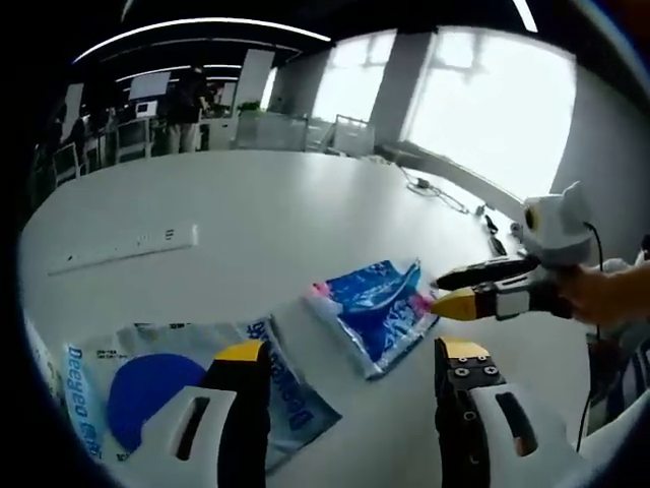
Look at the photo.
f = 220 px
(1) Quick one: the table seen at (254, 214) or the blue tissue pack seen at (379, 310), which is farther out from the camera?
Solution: table
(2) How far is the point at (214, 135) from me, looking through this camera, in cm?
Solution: 197.0
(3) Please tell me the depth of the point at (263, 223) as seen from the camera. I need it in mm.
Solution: 298
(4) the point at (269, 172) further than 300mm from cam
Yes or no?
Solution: yes
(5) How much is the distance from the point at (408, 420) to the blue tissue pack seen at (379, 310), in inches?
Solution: 3.9
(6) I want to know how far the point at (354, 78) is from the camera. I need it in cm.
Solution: 264.1
